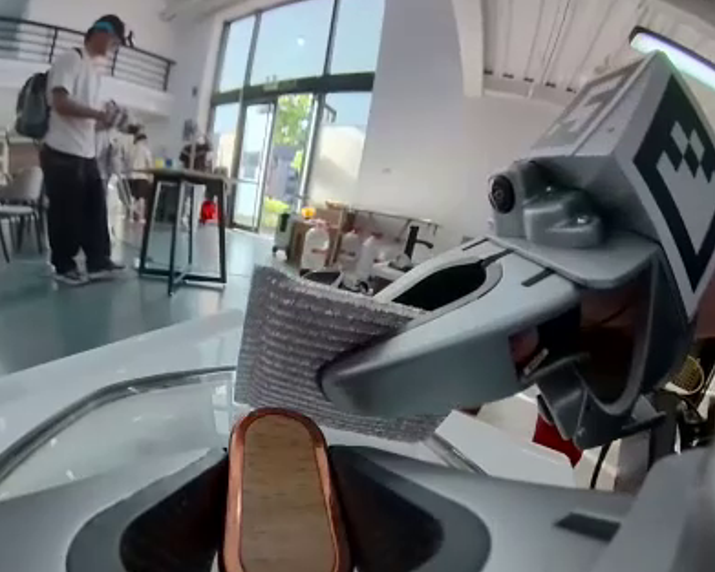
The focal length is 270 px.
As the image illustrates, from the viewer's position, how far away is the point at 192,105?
396.3 cm

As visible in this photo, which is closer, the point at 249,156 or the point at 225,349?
the point at 225,349

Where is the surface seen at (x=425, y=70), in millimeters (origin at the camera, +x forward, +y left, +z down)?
(2952, -930, -2545)

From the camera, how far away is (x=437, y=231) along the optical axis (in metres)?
3.246

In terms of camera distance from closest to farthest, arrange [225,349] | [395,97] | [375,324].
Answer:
[375,324]
[225,349]
[395,97]

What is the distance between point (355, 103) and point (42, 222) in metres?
3.918

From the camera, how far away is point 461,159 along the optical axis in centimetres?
306.1

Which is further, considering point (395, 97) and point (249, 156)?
point (249, 156)

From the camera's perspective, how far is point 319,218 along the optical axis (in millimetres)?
3300

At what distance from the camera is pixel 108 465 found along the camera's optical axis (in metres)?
0.097

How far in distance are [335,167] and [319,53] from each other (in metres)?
1.812

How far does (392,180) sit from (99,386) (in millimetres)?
3490

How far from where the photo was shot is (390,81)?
121.66 inches

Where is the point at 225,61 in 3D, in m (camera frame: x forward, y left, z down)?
(3.891, 2.092, -4.190)

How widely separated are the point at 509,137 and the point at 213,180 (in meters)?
3.115

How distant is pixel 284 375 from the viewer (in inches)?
4.56

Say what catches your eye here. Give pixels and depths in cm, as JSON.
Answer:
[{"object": "lid knob", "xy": [284, 516], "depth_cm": 7.3}]

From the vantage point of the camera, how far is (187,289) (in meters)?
1.553
